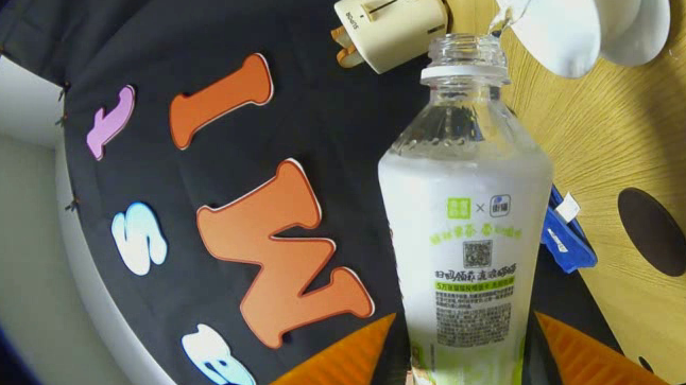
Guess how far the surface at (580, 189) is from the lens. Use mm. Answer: 291 millimeters
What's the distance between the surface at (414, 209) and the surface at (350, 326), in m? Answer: 0.613 meters
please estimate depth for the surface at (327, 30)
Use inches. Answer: 24.5 inches
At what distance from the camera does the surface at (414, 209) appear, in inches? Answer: 3.6 inches
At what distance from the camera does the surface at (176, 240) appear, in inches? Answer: 31.5 inches
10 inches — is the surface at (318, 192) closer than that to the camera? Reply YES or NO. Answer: NO
